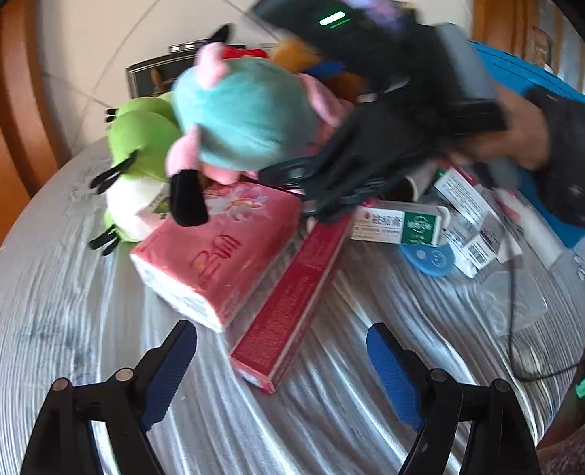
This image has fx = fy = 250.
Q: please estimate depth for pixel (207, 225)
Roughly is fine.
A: 18 centimeters
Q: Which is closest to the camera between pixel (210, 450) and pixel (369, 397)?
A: Pixel (210, 450)
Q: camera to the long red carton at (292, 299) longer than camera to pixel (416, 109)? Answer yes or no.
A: Yes
